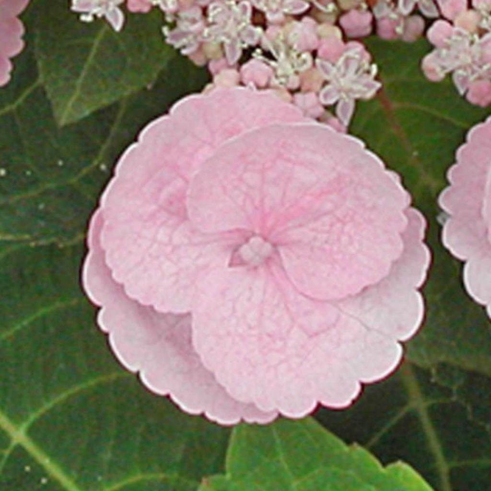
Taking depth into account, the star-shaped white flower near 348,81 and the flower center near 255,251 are 2.5 cm apart.
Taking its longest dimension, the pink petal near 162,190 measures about 2.9 cm.
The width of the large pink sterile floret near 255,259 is 4.2 cm.
